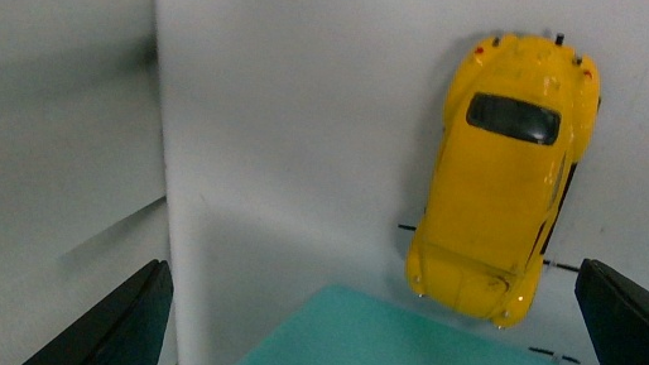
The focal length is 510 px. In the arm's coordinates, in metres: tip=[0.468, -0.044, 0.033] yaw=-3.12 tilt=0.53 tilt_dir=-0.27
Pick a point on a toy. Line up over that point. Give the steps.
Toy: at (504, 173)
Going straight down, the gripper lands at: (458, 155)
Gap right in the picture: about 0.015 m
Gap up in the picture: about -0.002 m
Picture right, in the arm's axes = (cos(yaw), sin(yaw)) = (cos(-3.12), sin(-3.12)) = (-1.000, -0.022)
Picture up, in the arm's axes = (-sin(yaw), cos(yaw)) = (0.022, -1.000)
Move = gap right * picture right + gap up * picture up = 0.015 * (-1.000, -0.022) + (-0.002) * (0.022, -1.000) = (-0.015, 0.002) m
New position = tip + move = (0.468, -0.044) + (-0.015, 0.002) = (0.453, -0.042) m
Distance to move = sqrt((-0.015)^2 + 0.002^2) = 0.015 m
Already lined up (within 0.02 m)? 0.015 < 0.02, so yes
